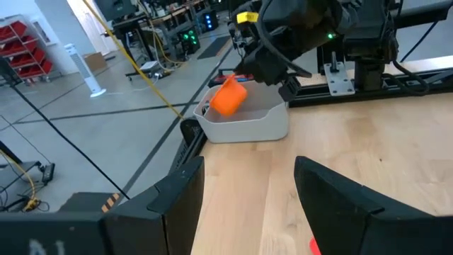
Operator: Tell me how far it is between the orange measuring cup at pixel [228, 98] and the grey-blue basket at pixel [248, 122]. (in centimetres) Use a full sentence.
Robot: distance from the orange measuring cup at pixel [228, 98] to the grey-blue basket at pixel [248, 122] is roughly 7.9 centimeters
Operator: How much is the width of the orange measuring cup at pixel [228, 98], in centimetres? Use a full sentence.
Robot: From the image, the width of the orange measuring cup at pixel [228, 98] is estimated at 5.9 centimeters.
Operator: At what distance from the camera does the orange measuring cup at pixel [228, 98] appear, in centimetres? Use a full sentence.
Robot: Measured from the camera, the orange measuring cup at pixel [228, 98] is 49.5 centimeters away.
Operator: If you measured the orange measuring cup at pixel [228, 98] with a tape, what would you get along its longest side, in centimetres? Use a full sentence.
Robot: Along its longest axis, the orange measuring cup at pixel [228, 98] measures 8.4 centimeters.
